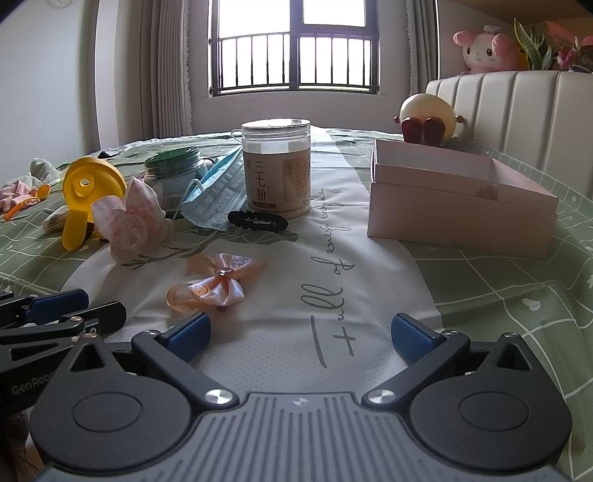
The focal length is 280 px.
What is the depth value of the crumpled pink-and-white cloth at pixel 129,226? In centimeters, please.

approximately 20 cm

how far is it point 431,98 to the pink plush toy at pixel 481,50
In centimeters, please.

approximately 56 cm

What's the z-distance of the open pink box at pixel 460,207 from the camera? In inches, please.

approximately 8 in

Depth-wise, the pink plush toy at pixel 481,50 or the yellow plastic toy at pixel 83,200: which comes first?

the yellow plastic toy

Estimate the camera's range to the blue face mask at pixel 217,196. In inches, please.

approximately 10 in

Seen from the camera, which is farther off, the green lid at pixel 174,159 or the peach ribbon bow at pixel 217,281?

the green lid

